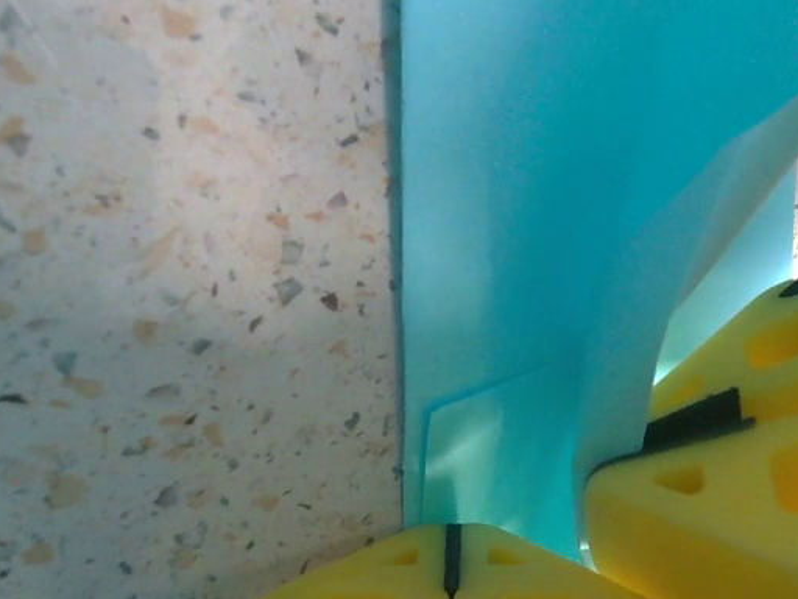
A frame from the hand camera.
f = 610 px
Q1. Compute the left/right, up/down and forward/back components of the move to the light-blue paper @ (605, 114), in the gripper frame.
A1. 2.3 cm to the right; 6.1 cm up; 3.1 cm forward

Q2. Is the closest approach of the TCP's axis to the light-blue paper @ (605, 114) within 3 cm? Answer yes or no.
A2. no

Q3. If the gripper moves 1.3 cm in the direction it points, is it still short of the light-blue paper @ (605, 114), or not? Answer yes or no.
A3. yes

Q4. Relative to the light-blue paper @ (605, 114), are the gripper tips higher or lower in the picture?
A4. lower

